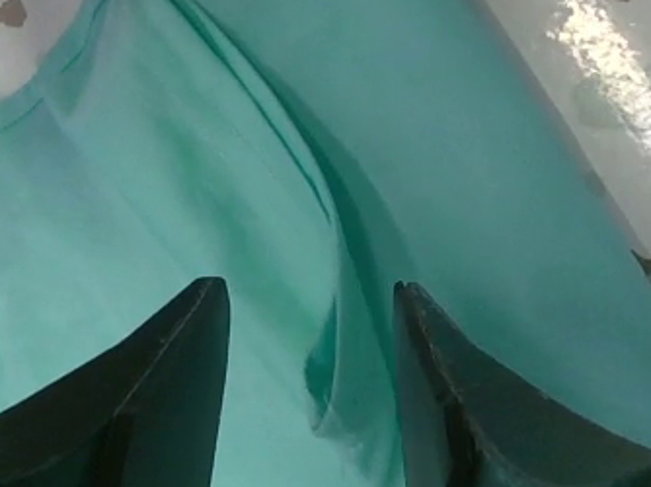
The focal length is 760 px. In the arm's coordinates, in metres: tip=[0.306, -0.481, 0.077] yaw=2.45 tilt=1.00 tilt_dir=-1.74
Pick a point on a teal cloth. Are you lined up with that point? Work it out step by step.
Teal cloth: at (349, 343)
Spot straight below the gripper: (459, 262)
Error right in the picture ~ -0.016 m
Error up in the picture ~ -0.018 m
Picture right, in the arm's axes = (cos(yaw), sin(yaw)) = (cos(2.45), sin(2.45)) = (-0.770, 0.638)
Picture up, in the arm's axes = (-sin(yaw), cos(yaw)) = (-0.638, -0.770)
Move = error right * picture right + error up * picture up = -0.016 * (-0.770, 0.638) + (-0.018) * (-0.638, -0.770) = (0.024, 0.004) m
New position = tip + move = (0.306, -0.481) + (0.024, 0.004) = (0.330, -0.477) m
Distance to move = sqrt(0.024**2 + 0.004**2) = 0.024 m
Lined up (within 0.02 m)? 0.024 >= 0.02, so no
